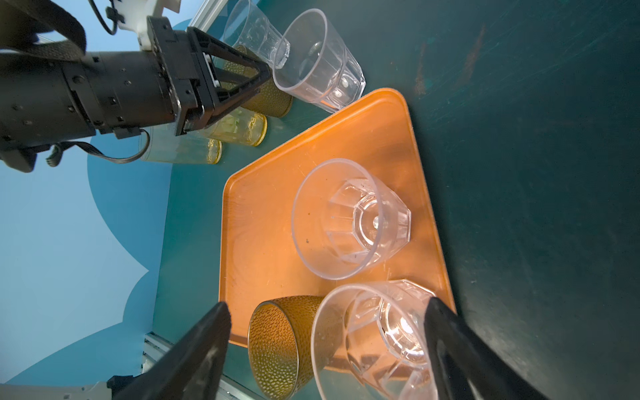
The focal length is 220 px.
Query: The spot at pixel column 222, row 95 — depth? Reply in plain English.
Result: The camera is 0.203 metres from the spot at pixel column 222, row 95.
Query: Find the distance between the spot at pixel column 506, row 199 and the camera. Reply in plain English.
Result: The camera is 0.176 metres from the spot at pixel column 506, row 199.
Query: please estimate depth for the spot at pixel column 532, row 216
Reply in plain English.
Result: I'd say 0.165 metres.
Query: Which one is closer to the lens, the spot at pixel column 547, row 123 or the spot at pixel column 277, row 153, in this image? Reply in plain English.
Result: the spot at pixel column 547, row 123
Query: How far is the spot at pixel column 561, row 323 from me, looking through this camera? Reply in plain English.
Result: Roughly 0.148 metres from the viewpoint.
